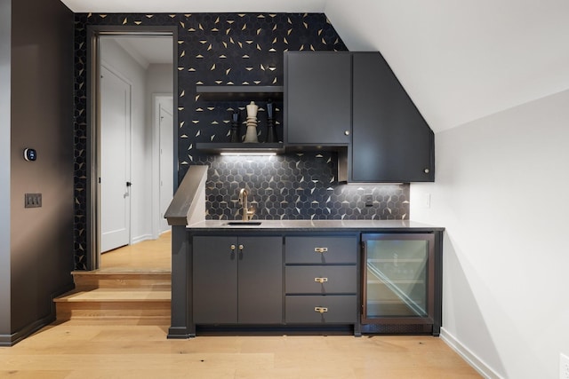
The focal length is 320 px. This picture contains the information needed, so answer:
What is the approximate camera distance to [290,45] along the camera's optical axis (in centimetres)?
310

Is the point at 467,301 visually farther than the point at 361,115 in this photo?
No

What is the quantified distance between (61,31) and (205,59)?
1312mm

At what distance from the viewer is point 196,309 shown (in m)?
2.50

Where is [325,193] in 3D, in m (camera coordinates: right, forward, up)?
(0.40, 3.09, -0.04)

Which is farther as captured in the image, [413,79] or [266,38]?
[266,38]

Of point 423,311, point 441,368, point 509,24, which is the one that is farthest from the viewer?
point 423,311

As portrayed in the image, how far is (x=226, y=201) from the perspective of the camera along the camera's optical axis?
3062 mm

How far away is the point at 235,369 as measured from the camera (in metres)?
2.07

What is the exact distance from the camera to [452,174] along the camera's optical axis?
95.3 inches

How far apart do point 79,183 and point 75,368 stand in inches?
68.6

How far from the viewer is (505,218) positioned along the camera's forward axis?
1.86m

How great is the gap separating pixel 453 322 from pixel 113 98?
15.1 ft

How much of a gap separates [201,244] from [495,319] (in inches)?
80.6

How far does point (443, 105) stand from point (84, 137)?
3.22m

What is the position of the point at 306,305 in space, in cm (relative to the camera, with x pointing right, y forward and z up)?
(17, 251, -92)

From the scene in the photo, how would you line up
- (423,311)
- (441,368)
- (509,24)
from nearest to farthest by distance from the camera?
(509,24) → (441,368) → (423,311)

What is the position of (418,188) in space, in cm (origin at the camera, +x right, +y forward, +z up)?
(123, 293, 1)

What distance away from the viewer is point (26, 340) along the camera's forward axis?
244 cm

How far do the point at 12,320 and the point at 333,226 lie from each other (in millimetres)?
2525

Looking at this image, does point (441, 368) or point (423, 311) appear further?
point (423, 311)

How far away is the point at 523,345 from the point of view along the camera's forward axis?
5.64ft

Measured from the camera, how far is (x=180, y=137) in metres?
3.09
